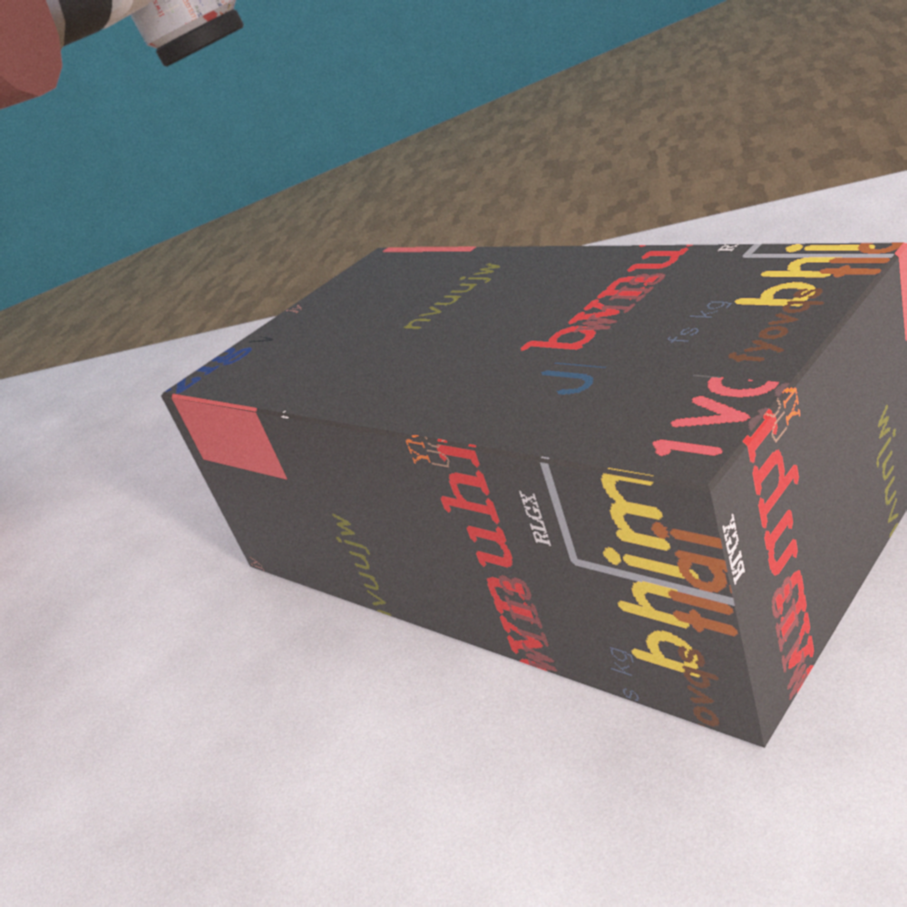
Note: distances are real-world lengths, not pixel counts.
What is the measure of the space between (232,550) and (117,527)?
0.063 metres

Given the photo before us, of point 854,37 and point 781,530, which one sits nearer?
point 781,530

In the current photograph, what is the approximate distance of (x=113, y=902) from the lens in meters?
0.209

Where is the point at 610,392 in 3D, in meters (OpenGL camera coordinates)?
(0.031, 0.012, -0.196)

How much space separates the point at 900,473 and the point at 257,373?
0.162 meters

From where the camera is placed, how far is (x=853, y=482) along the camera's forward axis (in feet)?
0.679

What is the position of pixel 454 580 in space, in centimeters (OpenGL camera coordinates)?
(0.0, -2.9, -22.9)

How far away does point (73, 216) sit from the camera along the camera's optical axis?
10.746ft

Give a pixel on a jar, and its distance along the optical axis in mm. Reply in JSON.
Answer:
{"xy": [185, 25], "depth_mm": 731}

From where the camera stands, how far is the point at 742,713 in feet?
0.620

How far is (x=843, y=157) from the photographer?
2131mm

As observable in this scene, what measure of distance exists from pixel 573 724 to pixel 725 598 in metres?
0.055

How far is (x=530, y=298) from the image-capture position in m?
0.248

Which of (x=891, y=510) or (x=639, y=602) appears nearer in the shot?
(x=639, y=602)

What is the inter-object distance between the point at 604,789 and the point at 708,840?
0.92 inches

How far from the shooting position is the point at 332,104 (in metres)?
3.478

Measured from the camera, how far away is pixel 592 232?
87.07 inches

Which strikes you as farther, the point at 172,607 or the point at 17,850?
the point at 172,607
